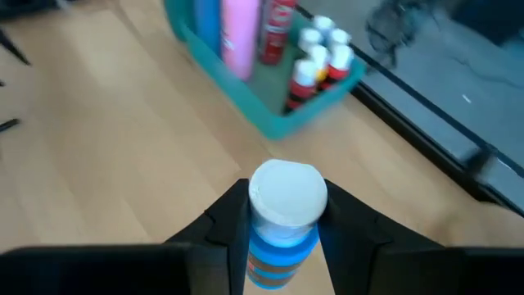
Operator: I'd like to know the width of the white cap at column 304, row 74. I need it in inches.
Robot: I'd estimate 1.1 inches.
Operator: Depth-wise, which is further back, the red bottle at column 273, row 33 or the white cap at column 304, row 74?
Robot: Looks like the red bottle.
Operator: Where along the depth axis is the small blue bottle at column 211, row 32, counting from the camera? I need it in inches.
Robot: I'd estimate 16.1 inches.
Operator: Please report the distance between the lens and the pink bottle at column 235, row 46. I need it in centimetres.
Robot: 38.6 centimetres or so.
